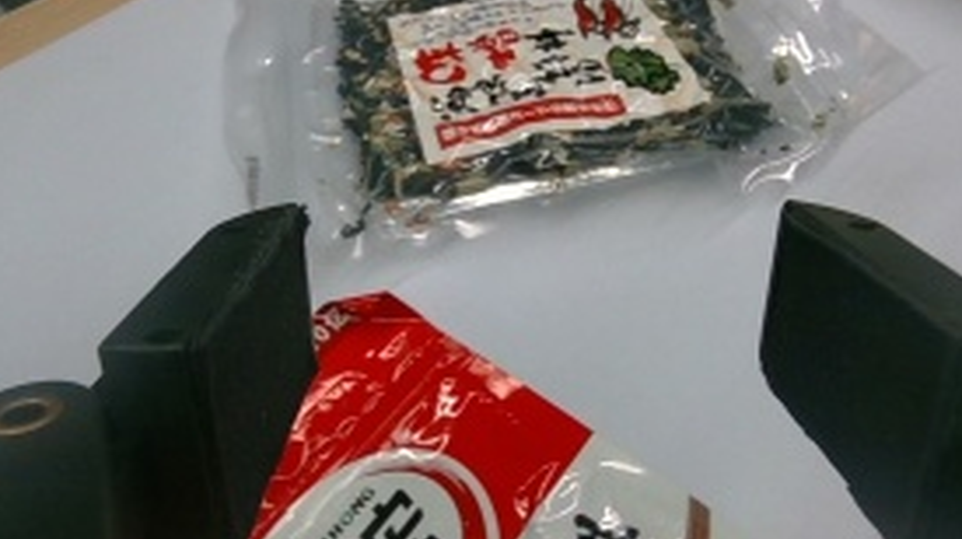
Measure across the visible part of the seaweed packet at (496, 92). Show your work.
Real size ≈ 27.6 cm
Opposite edges: (228, 125), (887, 44)
Size in pixels = √((887 − 228)² + (125 − 44)²) = 664 px
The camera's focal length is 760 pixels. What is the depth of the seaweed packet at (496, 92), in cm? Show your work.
Depth = focal length × real size / size in pixels = 760 × 27.6 / 664 = 31.6 cm
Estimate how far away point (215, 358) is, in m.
0.075
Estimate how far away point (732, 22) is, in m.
0.347
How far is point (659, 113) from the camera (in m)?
0.305
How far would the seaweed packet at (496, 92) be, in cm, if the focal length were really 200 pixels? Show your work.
Depth = focal length × real size / size in pixels = 200 × 27.6 / 664 = 8.3 cm
